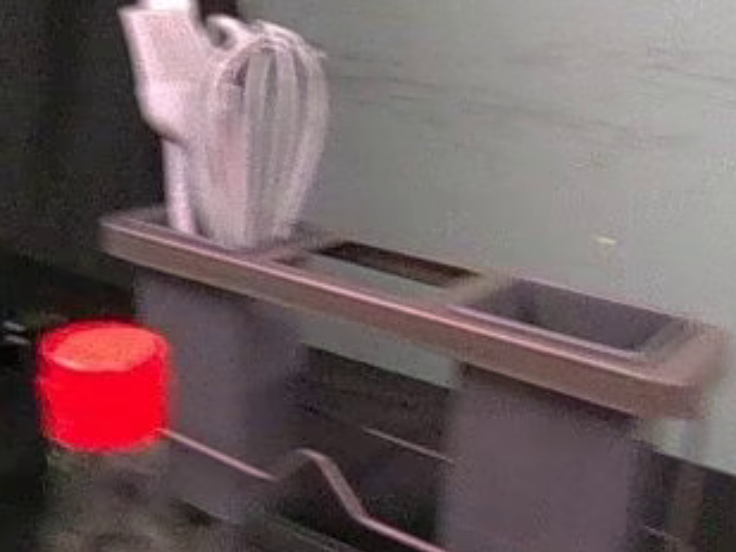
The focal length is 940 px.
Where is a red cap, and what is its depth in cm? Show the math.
Position in the image: (101, 372)
Edges: (36, 386), (167, 386)
Size in the image = 167 − 36 = 131 px
True size ≈ 3.1 cm
Distance = focal length × true size / size in the image = 940 × 3.1 / 131 = 22.2 cm
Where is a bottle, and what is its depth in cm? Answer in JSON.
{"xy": [108, 541], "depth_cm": 22.9}
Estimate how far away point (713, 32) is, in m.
0.758
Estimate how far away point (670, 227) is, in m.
0.815
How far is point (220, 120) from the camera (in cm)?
36.3
